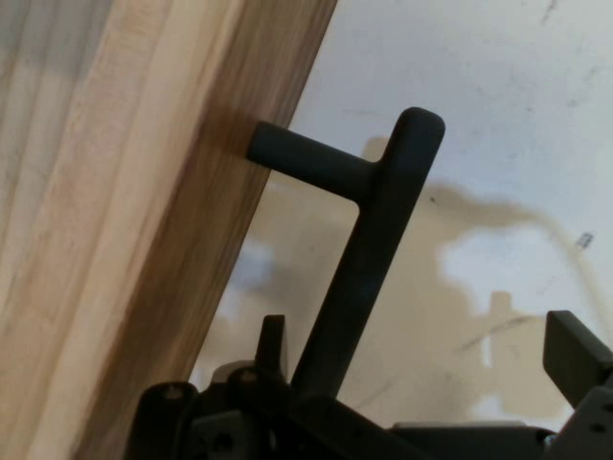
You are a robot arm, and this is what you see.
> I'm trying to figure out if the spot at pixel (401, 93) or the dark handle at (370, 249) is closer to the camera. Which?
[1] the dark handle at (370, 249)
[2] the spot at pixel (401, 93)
1
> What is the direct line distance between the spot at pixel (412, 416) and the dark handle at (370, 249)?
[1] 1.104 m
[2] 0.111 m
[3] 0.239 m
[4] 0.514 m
2
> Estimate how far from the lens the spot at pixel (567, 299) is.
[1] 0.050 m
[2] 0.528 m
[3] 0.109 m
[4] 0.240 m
4
